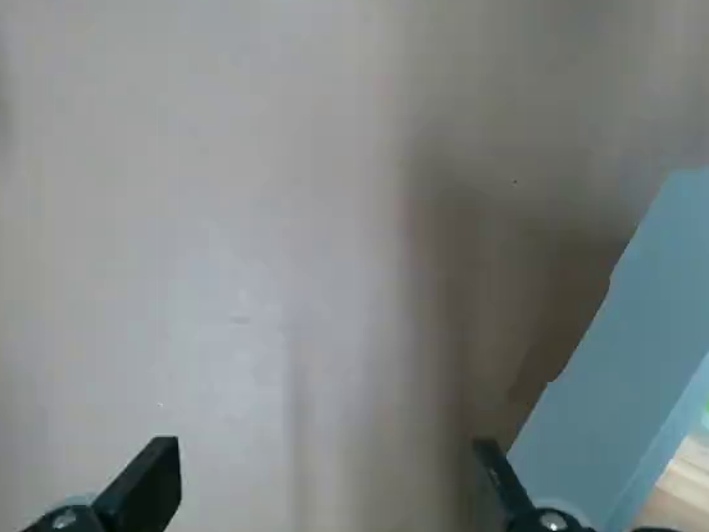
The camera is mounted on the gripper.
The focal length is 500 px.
In camera coordinates, the point at x=203, y=507 has a depth of 0.62m.
Relative to the camera, the point at x=351, y=367 sits at a depth of 0.61m.
Looking through the camera, the point at x=350, y=396 is about 0.61m away.
Relative to the camera, the point at x=131, y=342 sits at a depth of 0.60m.
From the lens, the point at x=383, y=3 is about 0.57m away.
The camera sees the point at x=55, y=394 at a depth of 0.60m.
The z-distance from the camera to the point at x=199, y=244 is 0.59m.
